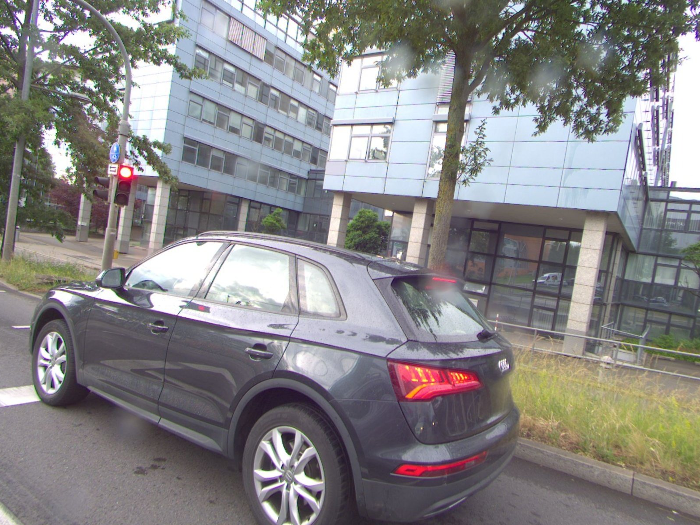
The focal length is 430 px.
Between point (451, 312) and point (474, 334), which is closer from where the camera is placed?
point (474, 334)

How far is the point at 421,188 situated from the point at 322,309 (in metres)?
17.7

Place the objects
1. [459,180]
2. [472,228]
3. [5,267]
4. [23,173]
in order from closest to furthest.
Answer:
[459,180] < [5,267] < [23,173] < [472,228]

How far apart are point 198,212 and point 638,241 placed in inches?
1394

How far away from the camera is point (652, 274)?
26461mm

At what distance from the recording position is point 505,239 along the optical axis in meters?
23.4

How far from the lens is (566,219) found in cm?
1878

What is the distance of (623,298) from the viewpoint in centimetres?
2728

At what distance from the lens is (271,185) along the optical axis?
44435 millimetres

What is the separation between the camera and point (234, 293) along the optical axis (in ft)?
11.0

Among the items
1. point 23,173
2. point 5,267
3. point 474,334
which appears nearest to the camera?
point 474,334

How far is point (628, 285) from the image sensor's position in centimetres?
2715

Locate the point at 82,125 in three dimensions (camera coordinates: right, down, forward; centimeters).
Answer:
(-819, -405, 1395)

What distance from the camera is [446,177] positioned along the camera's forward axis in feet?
20.4

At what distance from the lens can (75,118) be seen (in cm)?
1397

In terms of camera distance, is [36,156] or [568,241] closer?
[36,156]

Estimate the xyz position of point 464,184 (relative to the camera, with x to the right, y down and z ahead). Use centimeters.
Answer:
(164, -108, 614)

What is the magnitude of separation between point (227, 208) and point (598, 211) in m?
36.0

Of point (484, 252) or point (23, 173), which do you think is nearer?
point (23, 173)

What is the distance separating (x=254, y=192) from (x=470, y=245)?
22.4 metres

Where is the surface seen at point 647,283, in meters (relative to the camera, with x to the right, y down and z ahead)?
(19.05, 1.30, 26.53)

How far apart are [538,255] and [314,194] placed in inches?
1049

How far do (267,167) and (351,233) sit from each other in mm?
15532
